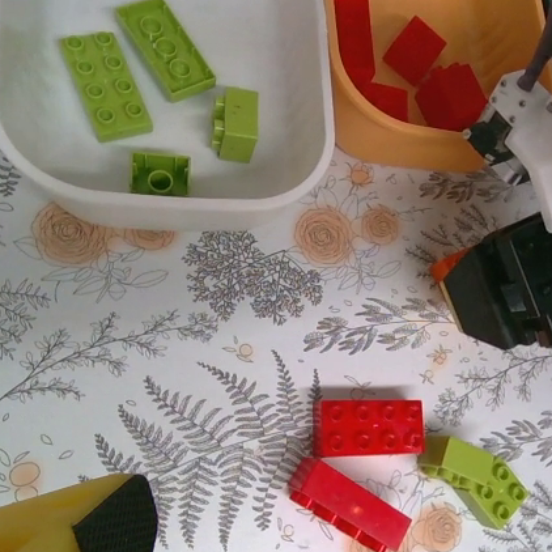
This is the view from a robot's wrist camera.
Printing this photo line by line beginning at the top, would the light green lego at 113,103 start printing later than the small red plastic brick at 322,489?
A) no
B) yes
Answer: A
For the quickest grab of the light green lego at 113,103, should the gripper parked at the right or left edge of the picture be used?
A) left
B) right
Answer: A
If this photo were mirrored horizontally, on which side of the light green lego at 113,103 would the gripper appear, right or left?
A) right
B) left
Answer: B
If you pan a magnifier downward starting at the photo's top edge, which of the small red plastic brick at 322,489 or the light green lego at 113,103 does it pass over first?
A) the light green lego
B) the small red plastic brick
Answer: A
